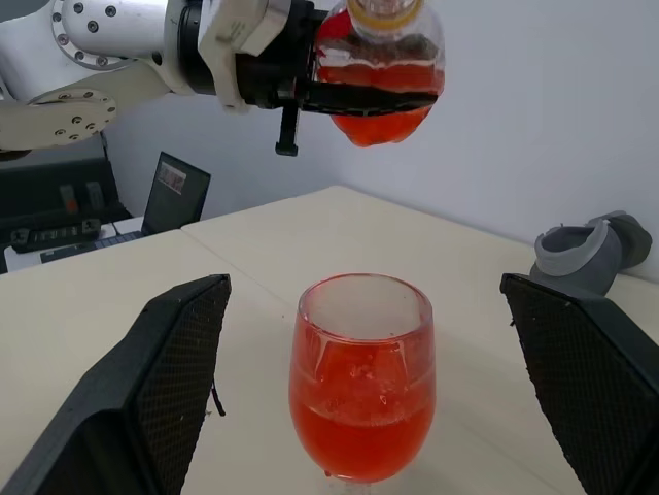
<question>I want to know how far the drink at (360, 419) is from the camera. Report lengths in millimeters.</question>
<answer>about 165 millimeters</answer>
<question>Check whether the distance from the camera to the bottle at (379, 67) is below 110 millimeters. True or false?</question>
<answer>false</answer>
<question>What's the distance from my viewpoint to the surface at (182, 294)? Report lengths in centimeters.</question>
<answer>about 8.0 centimeters</answer>
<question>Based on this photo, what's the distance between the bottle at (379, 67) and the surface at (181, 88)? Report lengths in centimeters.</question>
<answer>about 12.5 centimeters</answer>
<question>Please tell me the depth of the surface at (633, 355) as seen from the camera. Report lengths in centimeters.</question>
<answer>about 6.2 centimeters</answer>
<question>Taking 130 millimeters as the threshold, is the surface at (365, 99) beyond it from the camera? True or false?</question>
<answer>true</answer>
